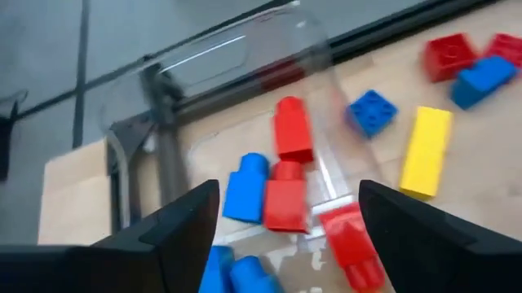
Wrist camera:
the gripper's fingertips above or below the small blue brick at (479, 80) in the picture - below
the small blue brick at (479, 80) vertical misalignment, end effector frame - 0.04 m up
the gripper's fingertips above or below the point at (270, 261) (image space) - above
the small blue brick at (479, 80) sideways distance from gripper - 0.16 m to the right
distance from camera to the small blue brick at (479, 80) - 0.20 m
